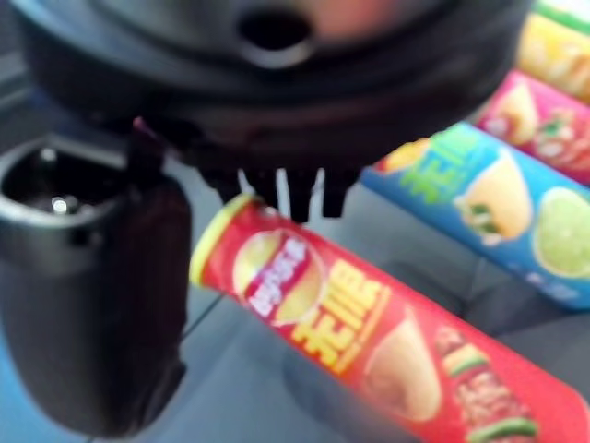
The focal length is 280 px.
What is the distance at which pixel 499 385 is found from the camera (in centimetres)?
10.7

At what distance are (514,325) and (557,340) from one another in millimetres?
40

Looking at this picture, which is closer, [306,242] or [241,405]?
[306,242]

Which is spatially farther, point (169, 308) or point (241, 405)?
point (241, 405)

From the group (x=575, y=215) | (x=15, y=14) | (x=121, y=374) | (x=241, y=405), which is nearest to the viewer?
(x=15, y=14)

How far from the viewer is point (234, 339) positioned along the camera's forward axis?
25.2 centimetres

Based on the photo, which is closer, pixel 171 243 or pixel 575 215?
pixel 171 243

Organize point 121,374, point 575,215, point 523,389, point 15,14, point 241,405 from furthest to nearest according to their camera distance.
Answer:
point 241,405 → point 575,215 → point 523,389 → point 121,374 → point 15,14

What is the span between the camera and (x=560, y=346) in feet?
0.518

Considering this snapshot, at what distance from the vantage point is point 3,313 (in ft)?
0.180

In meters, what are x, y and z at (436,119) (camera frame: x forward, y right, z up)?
(0.056, 0.029, 0.022)

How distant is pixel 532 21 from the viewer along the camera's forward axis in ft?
0.969

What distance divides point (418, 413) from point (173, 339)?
102 millimetres

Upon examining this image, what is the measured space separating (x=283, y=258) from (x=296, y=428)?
16.8 cm

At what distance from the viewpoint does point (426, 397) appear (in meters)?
0.112

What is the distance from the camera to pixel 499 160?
0.158 m

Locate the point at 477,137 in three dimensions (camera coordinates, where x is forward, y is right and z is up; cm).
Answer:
(16.6, 10.8, 5.5)

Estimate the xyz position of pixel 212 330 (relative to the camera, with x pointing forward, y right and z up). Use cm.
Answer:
(25.5, -7.5, -9.2)

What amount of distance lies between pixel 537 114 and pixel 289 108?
269 millimetres

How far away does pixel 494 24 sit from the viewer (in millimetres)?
44

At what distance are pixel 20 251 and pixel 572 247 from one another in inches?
8.46

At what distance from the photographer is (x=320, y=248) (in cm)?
12.9

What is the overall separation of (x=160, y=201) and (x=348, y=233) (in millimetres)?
270
